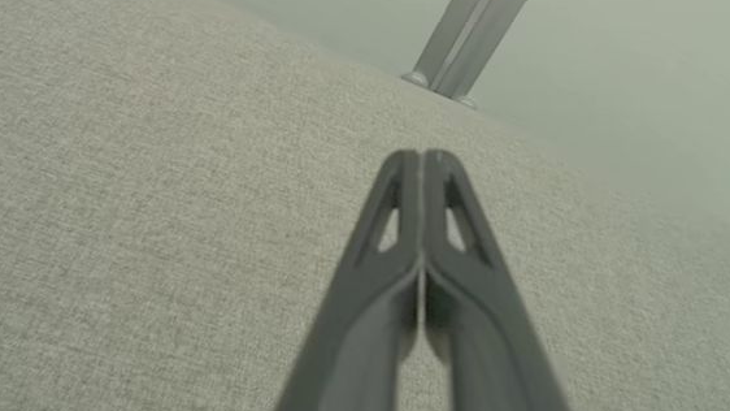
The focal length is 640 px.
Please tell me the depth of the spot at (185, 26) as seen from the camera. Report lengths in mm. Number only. 378
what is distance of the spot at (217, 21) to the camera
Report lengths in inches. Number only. 16.0
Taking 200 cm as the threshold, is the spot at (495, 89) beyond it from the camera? No
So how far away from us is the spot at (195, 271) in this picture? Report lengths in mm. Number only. 245
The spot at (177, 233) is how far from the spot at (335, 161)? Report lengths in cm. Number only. 10.2
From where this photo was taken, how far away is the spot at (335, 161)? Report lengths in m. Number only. 0.331
